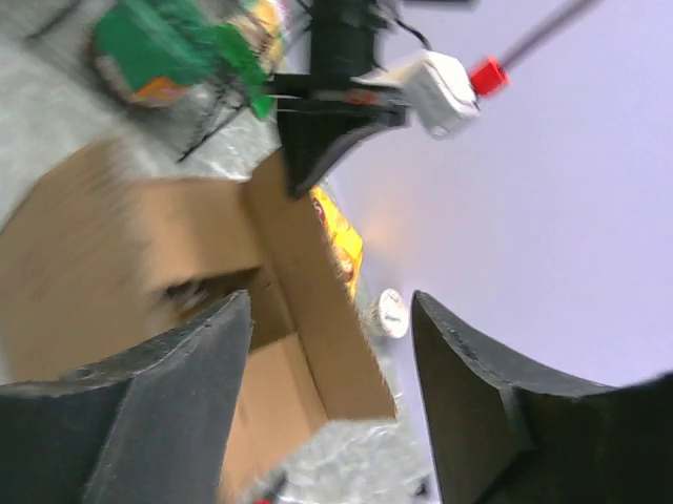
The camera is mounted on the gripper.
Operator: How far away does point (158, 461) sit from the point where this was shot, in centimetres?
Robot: About 8.0 cm.
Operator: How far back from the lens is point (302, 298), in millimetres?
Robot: About 388 mm.
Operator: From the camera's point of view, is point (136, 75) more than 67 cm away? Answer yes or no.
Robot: No.
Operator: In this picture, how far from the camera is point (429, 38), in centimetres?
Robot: About 73.3 cm.
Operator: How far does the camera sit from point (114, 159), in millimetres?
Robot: About 241 mm.
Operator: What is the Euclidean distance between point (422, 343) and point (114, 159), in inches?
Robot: About 8.3 in.
